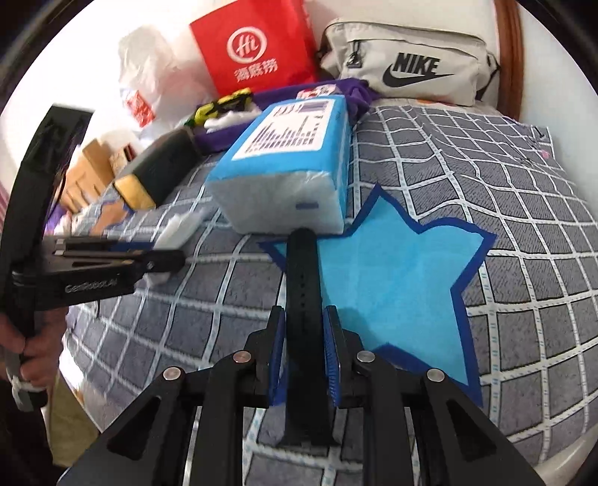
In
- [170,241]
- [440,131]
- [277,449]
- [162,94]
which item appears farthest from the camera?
[162,94]

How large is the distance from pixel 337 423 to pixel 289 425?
0.023 metres

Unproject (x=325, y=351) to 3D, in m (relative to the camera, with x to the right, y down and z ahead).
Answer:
(0.010, 0.046, 0.103)

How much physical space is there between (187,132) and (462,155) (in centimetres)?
35.5

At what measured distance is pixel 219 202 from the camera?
0.506 feet

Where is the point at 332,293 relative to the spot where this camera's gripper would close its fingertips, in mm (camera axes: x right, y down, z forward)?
(16, -14, 2)

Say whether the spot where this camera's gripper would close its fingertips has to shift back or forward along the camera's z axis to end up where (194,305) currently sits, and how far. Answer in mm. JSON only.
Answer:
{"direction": "forward", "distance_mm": 19}

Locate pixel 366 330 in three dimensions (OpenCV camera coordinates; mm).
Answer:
(32, 39, 111)

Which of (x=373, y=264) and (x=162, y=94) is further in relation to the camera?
(x=162, y=94)

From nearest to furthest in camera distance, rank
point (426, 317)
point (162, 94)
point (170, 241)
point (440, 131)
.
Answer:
point (426, 317) < point (170, 241) < point (440, 131) < point (162, 94)

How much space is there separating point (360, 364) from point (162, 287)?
0.166 m

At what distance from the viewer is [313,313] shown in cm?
12.0

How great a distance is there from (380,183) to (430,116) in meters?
0.210

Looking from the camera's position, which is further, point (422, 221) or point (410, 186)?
point (410, 186)

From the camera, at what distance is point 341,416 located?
89mm

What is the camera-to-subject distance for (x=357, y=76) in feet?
1.074

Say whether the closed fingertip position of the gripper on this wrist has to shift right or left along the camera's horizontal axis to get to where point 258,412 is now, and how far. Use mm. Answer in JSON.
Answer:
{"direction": "left", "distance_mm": 24}

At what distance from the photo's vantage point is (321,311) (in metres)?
0.122

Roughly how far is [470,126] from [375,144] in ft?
0.609

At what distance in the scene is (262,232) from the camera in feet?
0.576

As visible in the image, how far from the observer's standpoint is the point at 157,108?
35.9 cm

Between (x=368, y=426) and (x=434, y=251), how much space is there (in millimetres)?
110

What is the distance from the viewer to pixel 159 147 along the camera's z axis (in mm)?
239

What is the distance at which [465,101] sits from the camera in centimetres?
29.1

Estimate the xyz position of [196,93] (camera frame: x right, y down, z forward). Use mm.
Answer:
(-250, -374, 395)

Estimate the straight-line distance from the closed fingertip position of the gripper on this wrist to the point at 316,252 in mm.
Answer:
43
